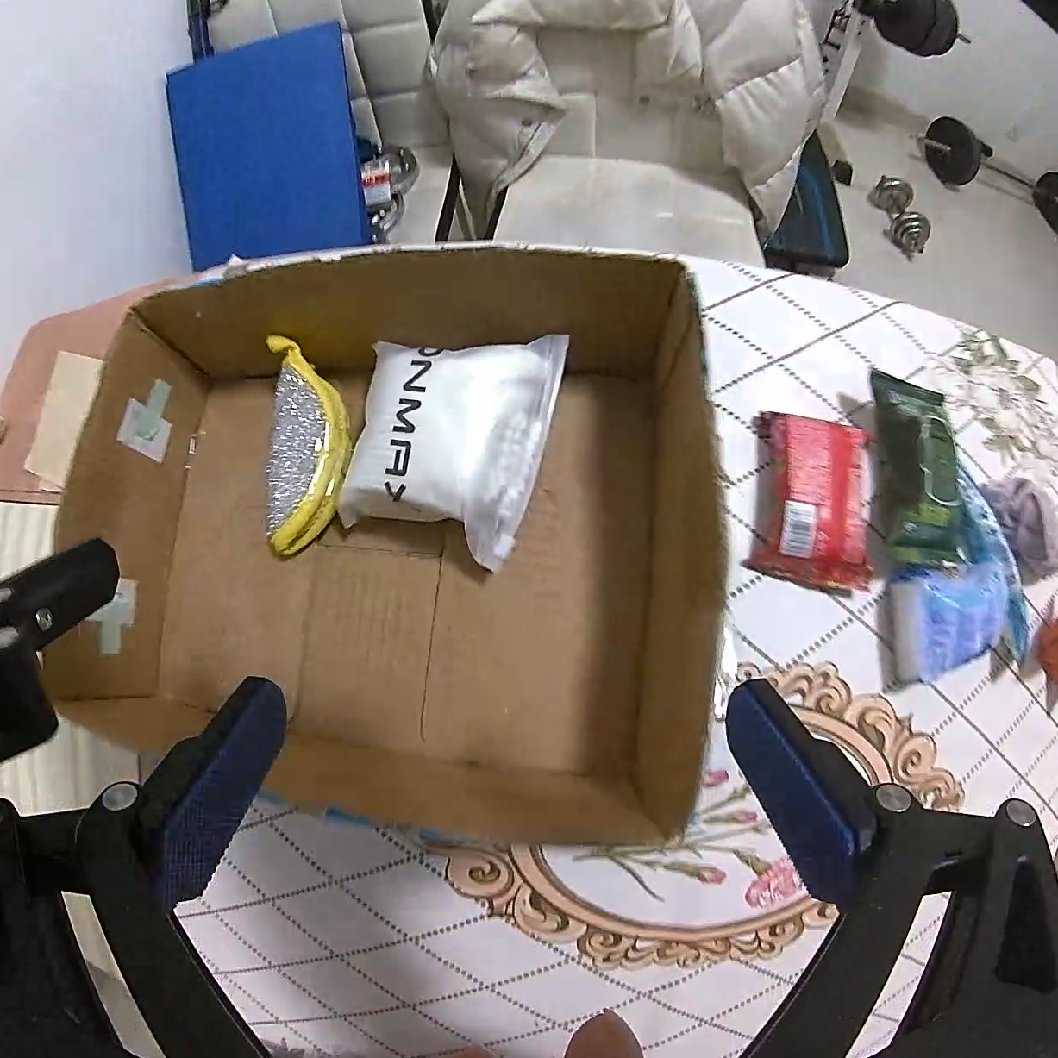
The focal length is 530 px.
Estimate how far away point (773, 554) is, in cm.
27.6
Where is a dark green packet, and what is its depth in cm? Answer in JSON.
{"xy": [918, 472], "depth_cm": 24.6}
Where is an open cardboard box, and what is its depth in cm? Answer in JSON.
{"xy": [690, 497], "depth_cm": 21.7}
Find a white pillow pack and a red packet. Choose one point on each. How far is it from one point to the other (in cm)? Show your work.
White pillow pack: at (457, 446), depth ≈ 25.2 cm
Red packet: at (810, 506), depth ≈ 26.0 cm
Gap in the image plane ≈ 19.4 cm
Depth gap = 26.0 - 25.2 = 0.8 cm
Distance = √(gap in the image plane² + depth gap²) = √(19.4² + 0.8²) = 19.4 cm
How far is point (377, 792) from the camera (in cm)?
20.2
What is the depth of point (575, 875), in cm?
26.2
